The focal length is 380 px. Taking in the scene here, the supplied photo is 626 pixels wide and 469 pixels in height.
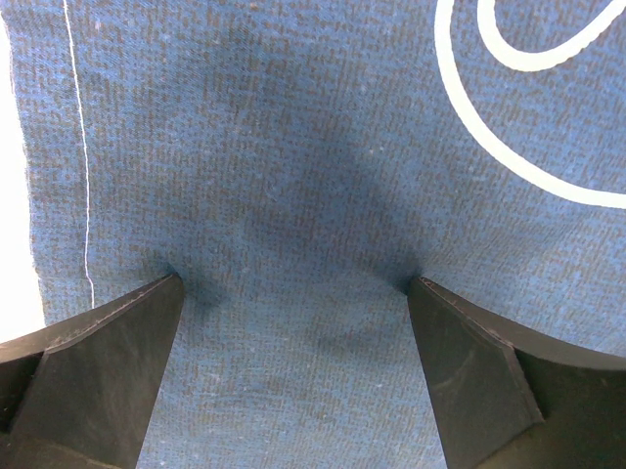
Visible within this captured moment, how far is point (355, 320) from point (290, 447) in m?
0.08

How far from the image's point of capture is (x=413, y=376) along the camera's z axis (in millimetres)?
168

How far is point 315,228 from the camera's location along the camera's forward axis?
137 mm

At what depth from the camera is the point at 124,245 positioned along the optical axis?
0.14 m

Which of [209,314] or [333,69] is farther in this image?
[209,314]

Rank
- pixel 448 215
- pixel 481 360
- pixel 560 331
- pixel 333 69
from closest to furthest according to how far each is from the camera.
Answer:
pixel 481 360
pixel 333 69
pixel 448 215
pixel 560 331

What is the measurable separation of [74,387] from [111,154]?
0.07 metres

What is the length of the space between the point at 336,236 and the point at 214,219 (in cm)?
4.4

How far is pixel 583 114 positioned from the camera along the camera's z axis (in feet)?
0.39

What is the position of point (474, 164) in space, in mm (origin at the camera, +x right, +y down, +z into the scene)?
(55, -25, 127)

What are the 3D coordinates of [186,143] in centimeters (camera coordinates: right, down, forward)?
(-3.9, -3.1, 12.3)

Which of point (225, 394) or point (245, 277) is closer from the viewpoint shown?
point (245, 277)

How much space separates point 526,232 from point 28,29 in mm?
171

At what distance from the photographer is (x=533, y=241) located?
0.14m

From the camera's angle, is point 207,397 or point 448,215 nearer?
point 448,215

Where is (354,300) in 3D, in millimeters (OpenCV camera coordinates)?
(18, 24, 151)

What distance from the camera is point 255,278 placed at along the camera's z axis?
146 millimetres

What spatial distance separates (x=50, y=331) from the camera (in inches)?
3.52

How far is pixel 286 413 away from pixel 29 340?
4.87 inches

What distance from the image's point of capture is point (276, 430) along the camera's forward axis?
18.4 cm

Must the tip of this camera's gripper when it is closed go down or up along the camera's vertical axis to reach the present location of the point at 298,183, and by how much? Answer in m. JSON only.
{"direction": "up", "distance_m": 0.036}

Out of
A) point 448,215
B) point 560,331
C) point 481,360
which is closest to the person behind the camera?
point 481,360

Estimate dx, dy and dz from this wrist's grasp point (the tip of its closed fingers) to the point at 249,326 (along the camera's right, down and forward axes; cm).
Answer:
(-1.9, 1.8, 0.7)

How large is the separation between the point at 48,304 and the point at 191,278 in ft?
0.20

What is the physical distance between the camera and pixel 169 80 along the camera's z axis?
115 mm

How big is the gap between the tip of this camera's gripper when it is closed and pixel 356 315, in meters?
0.03

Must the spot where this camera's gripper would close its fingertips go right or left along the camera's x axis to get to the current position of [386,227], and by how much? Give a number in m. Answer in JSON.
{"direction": "right", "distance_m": 0.033}
